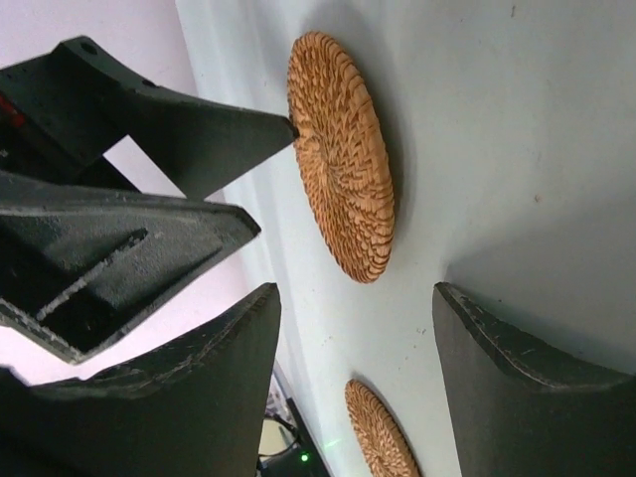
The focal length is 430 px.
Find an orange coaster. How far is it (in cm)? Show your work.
Pixel: (341, 151)
Opposite edges: (311, 32), (373, 281)
Size in the image = √((373 − 311)² + (281 − 32)²) = 257 px
Physical size ≈ 10.2 cm
Depth = focal length × physical size ÷ size in the image = 430 × 10.2 ÷ 257 = 17.1 cm
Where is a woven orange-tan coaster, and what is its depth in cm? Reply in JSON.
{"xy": [388, 456], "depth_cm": 26.1}
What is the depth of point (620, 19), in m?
0.07
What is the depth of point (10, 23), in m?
0.46
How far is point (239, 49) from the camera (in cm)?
28.4
